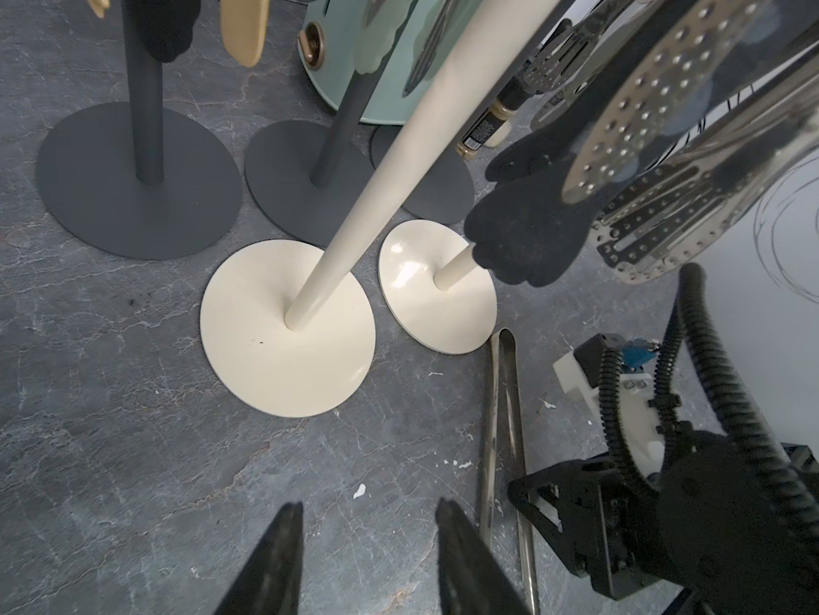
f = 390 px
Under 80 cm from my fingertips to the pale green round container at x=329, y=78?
yes
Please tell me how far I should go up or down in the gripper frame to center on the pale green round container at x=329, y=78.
9.3 cm up
